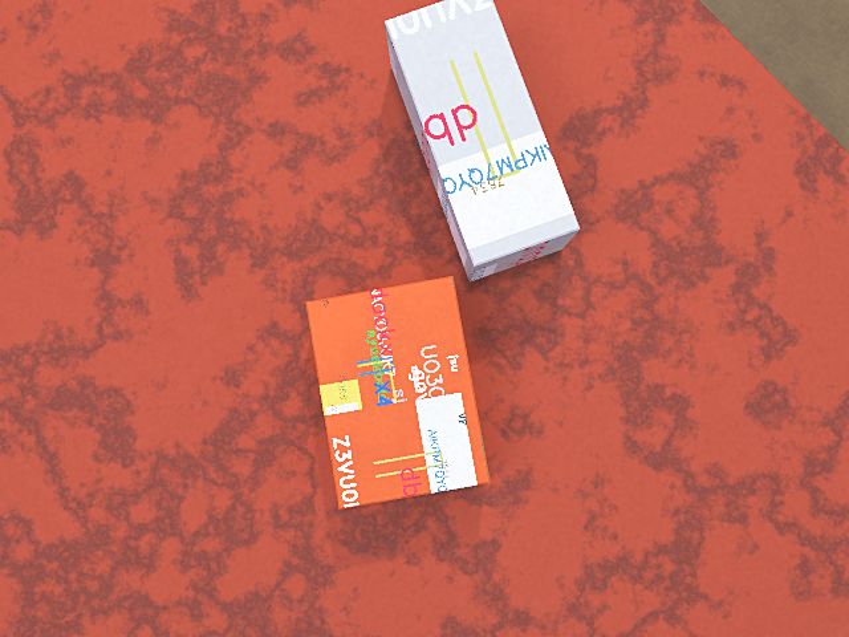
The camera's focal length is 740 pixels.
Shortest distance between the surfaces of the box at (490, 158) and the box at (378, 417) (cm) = 1
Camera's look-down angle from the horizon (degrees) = 85
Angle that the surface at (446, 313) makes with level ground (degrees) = 0
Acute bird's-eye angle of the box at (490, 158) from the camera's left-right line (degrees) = 70
